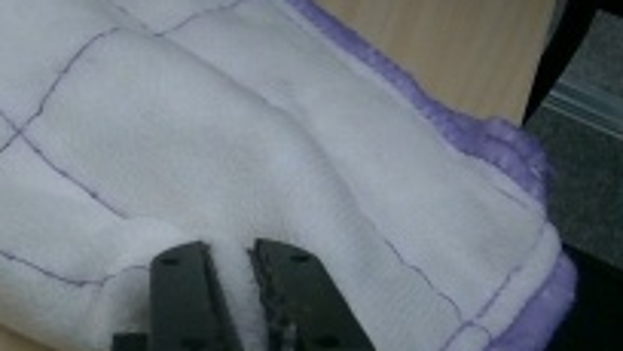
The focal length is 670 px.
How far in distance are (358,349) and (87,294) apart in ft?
0.137

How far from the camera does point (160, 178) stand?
0.112 meters

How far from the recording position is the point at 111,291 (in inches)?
3.69

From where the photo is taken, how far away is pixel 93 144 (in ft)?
0.374

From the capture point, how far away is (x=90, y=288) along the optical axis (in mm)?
93

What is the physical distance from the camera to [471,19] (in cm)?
20.1

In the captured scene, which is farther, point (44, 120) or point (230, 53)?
point (230, 53)

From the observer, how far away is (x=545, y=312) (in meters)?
0.110

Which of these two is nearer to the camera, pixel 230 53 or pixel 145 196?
pixel 145 196

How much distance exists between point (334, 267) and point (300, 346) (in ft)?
0.101

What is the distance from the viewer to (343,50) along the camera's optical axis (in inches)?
6.25

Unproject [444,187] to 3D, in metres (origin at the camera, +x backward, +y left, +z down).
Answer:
(-0.125, -0.023, 0.002)

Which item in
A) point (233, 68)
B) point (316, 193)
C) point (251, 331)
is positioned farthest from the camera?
point (233, 68)

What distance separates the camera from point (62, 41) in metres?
0.129

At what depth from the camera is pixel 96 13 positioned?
0.138 metres

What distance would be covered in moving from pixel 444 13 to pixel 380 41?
2.6 centimetres

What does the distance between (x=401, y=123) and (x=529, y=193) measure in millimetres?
26

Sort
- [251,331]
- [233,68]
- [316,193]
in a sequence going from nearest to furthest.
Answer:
[251,331]
[316,193]
[233,68]

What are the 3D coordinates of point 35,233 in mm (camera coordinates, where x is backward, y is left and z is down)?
(-96, 42, 9)

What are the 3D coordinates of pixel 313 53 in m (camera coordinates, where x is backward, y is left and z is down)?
(-0.151, 0.000, -0.026)

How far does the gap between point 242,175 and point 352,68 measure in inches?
1.91

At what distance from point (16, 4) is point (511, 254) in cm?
10.6
